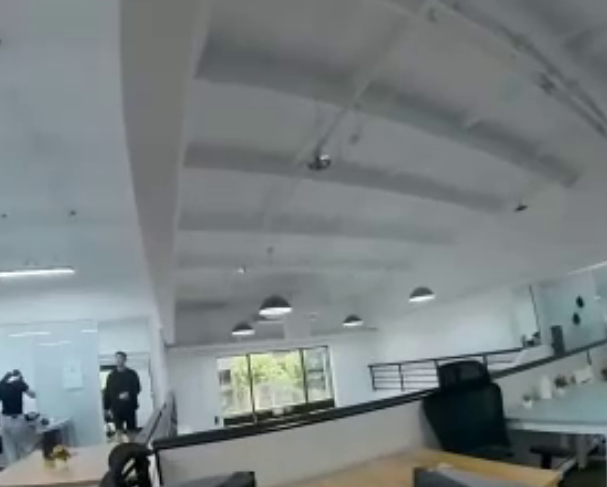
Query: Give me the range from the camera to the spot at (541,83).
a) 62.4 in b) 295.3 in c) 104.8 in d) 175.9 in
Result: c
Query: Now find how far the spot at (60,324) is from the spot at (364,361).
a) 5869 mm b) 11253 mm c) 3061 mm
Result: a
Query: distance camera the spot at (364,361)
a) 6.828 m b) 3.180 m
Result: a
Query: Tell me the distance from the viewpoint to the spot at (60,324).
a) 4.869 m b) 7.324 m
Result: a
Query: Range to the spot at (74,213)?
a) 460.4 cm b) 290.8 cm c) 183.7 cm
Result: a
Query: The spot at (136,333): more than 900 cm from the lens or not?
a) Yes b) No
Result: b
